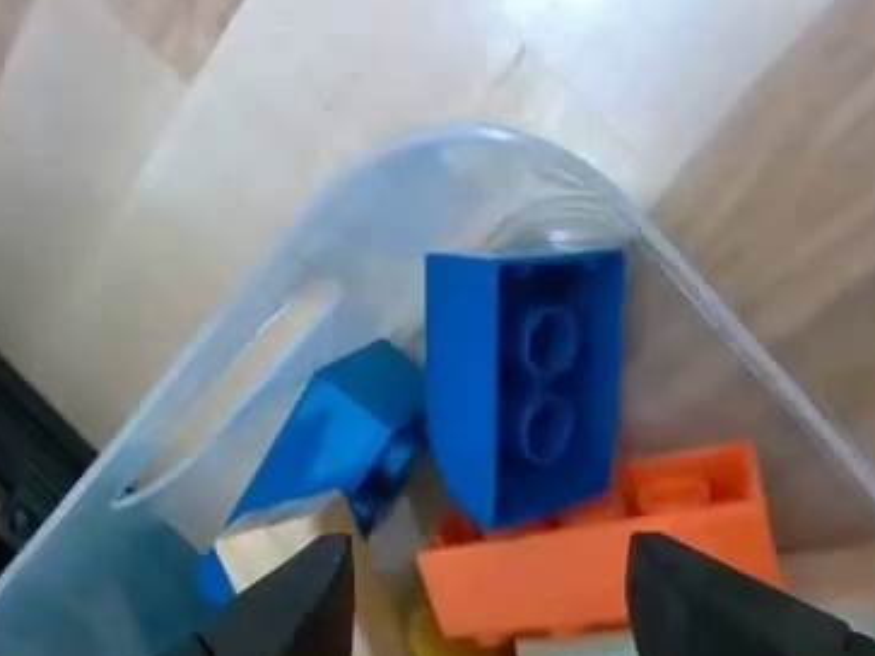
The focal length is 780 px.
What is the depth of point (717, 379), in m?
0.155
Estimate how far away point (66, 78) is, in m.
0.186
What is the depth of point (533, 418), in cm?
13.7
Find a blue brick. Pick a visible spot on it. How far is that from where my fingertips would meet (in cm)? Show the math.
Where the fingertips would meet: at (489, 572), depth: about 11.0 cm
Blue brick: at (524, 379), depth: about 13.5 cm
Ahead = object depth - fingertip depth = 13.5 - 11.0 = 2.5 cm
Right of the fingertips: about 0.8 cm
Down from the fingertips: about -2.9 cm
Total distance = sqrt(ahead^2 + right^2 + down^2) = sqrt(2.5^2 + 0.8^2 + (-2.9)^2) = 3.9 cm
